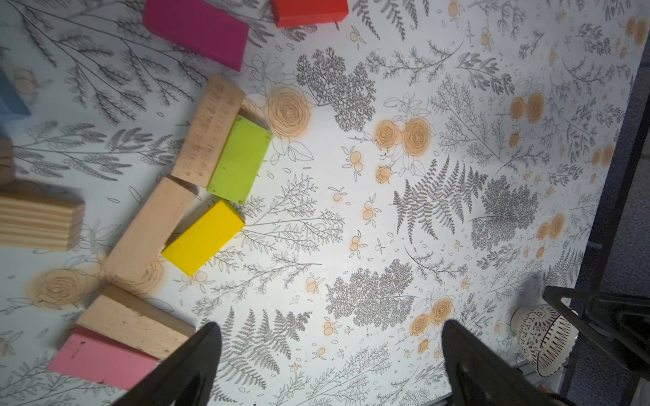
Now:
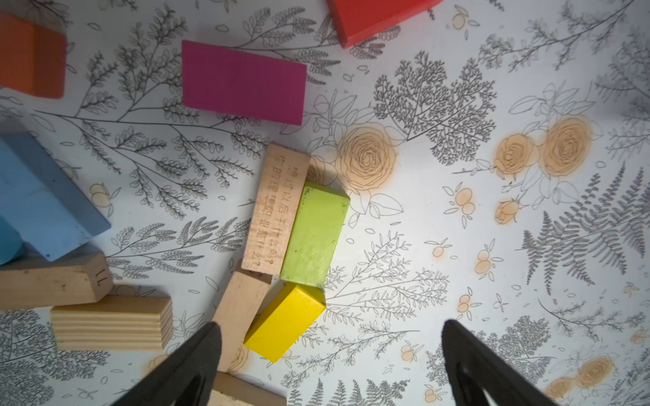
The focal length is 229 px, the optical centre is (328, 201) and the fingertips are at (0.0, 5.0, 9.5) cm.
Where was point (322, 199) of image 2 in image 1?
[251, 129]
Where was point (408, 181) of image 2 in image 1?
[317, 136]
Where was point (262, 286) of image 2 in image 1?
[188, 195]
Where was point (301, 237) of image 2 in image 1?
[230, 157]
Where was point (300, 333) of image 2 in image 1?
[220, 247]
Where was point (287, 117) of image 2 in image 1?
[230, 58]
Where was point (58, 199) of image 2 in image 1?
out of view
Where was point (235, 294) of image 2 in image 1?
[160, 198]
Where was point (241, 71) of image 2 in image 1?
[197, 13]
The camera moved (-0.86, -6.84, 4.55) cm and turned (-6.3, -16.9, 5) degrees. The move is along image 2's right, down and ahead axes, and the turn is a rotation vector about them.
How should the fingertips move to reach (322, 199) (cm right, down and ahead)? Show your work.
Match in image 1: (251, 129)
Lens distortion: small
Corrected for the turn = (251, 129) rotated by (6.3, 16.9, -5) degrees = (313, 109)
Disparity in y = 109 − 199 = -90 px
Pixels from centre = 109 − 201 = -92 px
Depth = (focal length × move down − pixels from centre × move ahead) ÷ disparity = (229 × (-6.84) − (-92) × 4.55) ÷ (-90) = (-1566.36 − (-418.6)) ÷ (-90) = -1147.76 ÷ (-90) = 12.8 cm
Right of the camera = (x − centre x) × depth ÷ focal length = (322 − 328) × 12.8 ÷ 229 = -0.3 cm
Down from the camera = (y − centre y) × depth ÷ focal length = (199 − 201) × 12.8 ÷ 229 = -0.1 cm
Offset = (right, down, depth) − fingertips = (-0.3, -0.1, 12.8) − (0.0, 5.0, 9.5) = (-0.3, -5.1, 3.3) cm
Between the fingers? no
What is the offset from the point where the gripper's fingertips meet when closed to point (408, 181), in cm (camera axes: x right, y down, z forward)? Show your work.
Match in image 1: (317, 136)
Lens distortion: small
Corrected for the turn = (317, 136) rotated by (6.3, 16.9, -5) degrees = (379, 104)
Disparity in y = 104 − 181 = -77 px
Pixels from centre = 104 − 201 = -97 px
Depth = (focal length × move down − pixels from centre × move ahead) ÷ disparity = (229 × (-6.84) − (-97) × 4.55) ÷ (-77) = (-1566.36 − (-441.35)) ÷ (-77) = -1125.01 ÷ (-77) = 14.6 cm
Right of the camera = (x − centre x) × depth ÷ focal length = (408 − 328) × 14.6 ÷ 229 = 5.1 cm
Down from the camera = (y − centre y) × depth ÷ focal length = (181 − 201) × 14.6 ÷ 229 = -1.3 cm
Offset = (right, down, depth) − fingertips = (5.1, -1.3, 14.6) − (0.0, 5.0, 9.5) = (5.1, -6.3, 5.1) cm
Between the fingers? no
